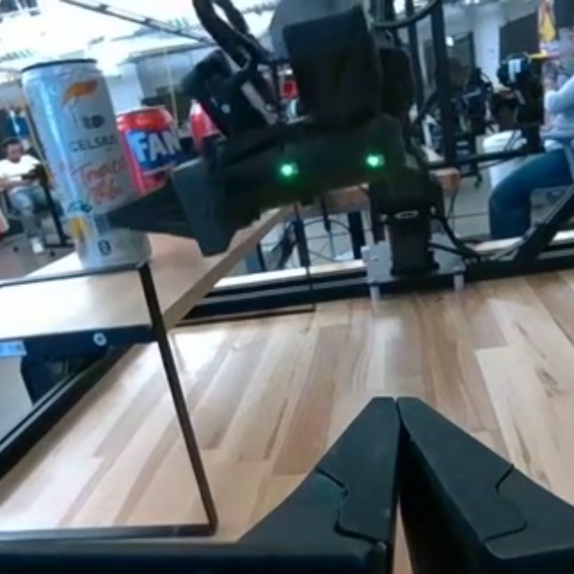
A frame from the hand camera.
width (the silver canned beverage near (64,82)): 0.053m
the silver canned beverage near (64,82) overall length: 0.145m
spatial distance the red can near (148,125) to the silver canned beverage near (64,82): 0.174m
